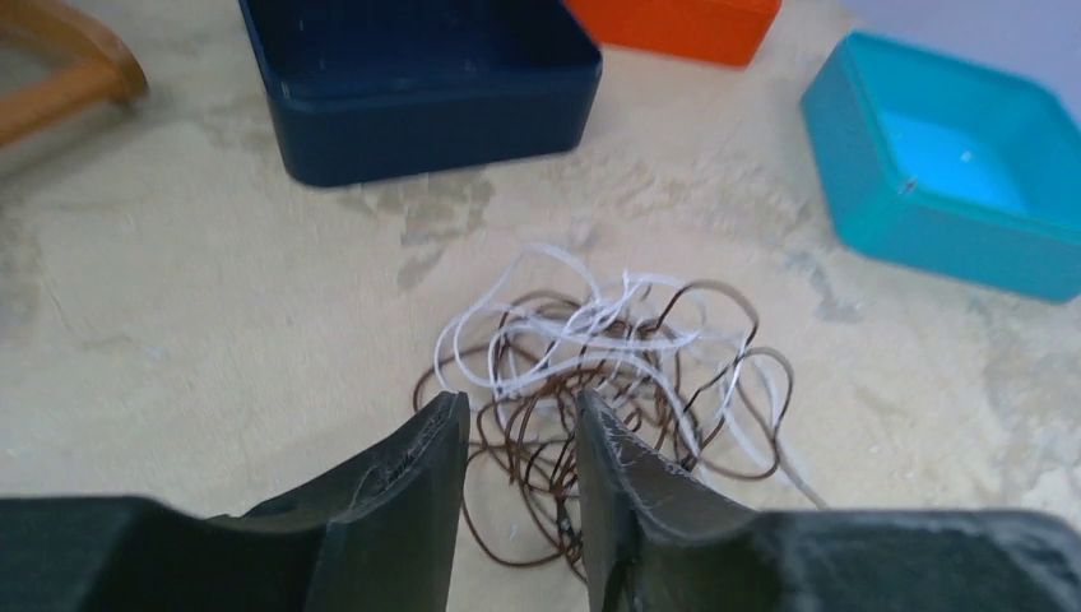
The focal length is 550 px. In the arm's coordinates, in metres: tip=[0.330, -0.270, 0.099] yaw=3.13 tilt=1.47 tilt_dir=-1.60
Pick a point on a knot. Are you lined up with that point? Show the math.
Knot: at (613, 370)
Going straight down, the gripper lands at: (486, 506)
Gap right in the picture: about 0.057 m
Gap up in the picture: about 0.068 m
Picture right, in the arm's axes = (cos(yaw), sin(yaw)) = (cos(3.13), sin(3.13)) = (-1.000, 0.012)
Picture up, in the arm's axes = (-sin(yaw), cos(yaw)) = (-0.012, -1.000)
Move = gap right * picture right + gap up * picture up = 0.057 * (-1.000, 0.012) + 0.068 * (-0.012, -1.000) = (-0.058, -0.067) m
New position = tip + move = (0.330, -0.270) + (-0.058, -0.067) = (0.272, -0.337) m
Length of the move = sqrt((-0.058)^2 + (-0.067)^2) = 0.089 m
Lined up (within 0.02 m)? 0.089 >= 0.02, so no
